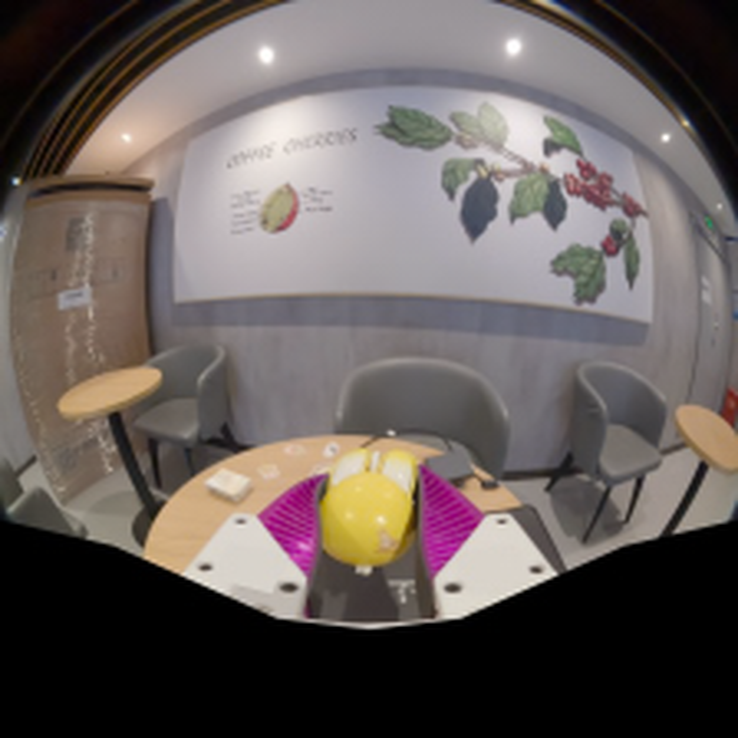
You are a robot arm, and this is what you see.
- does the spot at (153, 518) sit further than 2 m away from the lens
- no
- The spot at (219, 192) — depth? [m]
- approx. 1.26 m
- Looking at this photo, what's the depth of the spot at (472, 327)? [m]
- approx. 1.31 m
